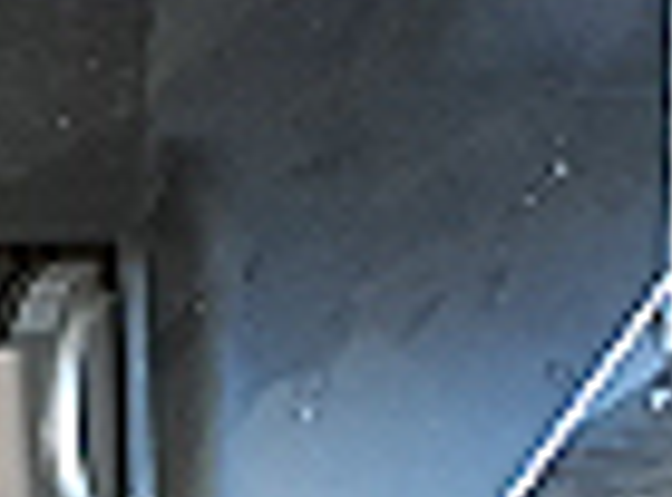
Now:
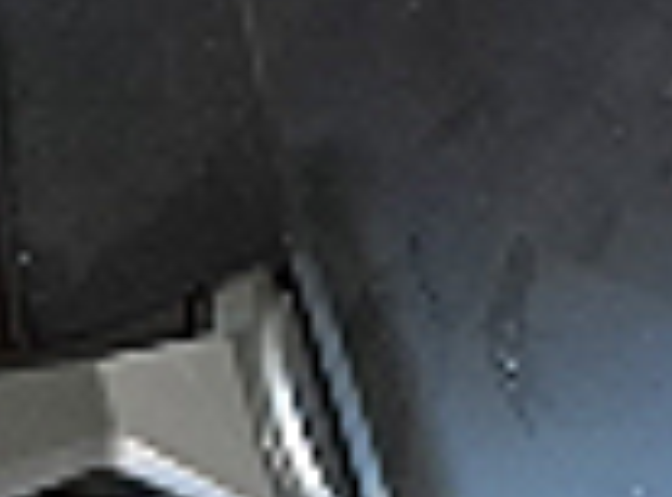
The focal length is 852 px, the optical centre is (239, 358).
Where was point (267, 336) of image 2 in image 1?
[70, 339]
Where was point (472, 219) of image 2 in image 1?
[310, 264]
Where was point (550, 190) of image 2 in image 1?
[388, 260]
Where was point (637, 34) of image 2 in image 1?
[512, 135]
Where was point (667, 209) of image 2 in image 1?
[484, 313]
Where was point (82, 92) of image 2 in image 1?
out of view
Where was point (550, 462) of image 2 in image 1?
out of view
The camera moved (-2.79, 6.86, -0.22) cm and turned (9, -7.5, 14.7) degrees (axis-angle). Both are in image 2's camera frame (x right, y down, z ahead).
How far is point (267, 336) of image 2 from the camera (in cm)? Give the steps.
Same point in image 1: (70, 339)
Lens distortion: small
With the camera's turn undone = (70, 339) rotated by (-9, 7.5, -14.7) degrees = (199, 501)
Parallax in y = 501 - 336 = 165 px
Pixels from centre = 501 - 358 = 143 px
Depth = (focal length · move down - pixels from centre · move ahead) / parallax = (852 · 6.86 - 143 · (-0.22)) / 165 = (5844.72 - (-31.46)) / 165 = 5876.18 / 165 = 35.6 cm
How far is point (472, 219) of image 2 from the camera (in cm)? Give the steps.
Same point in image 1: (310, 264)
Lens distortion: small
With the camera's turn undone = (310, 264) rotated by (-9, 7.5, -14.7) degrees = (413, 367)
Parallax in y = 367 - 219 = 148 px
Pixels from centre = 367 - 358 = 9 px
Depth = (focal length · move down - pixels from centre · move ahead) / parallax = (852 · 6.86 - 9 · (-0.22)) / 148 = (5844.72 - (-1.98)) / 148 = 5846.7 / 148 = 39.5 cm
